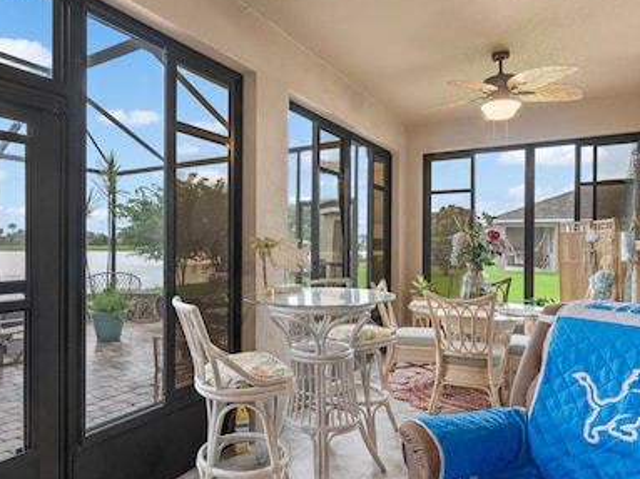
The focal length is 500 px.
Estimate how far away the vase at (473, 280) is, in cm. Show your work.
Edge pixels: (472, 265), (472, 298)
Actual size ≈ 27.4 cm
Apparent size = 298 − 265 = 33 px
Distance from the camera = focal length × actual size ÷ apparent size = 500 × 27.4 ÷ 33 = 415.2 cm
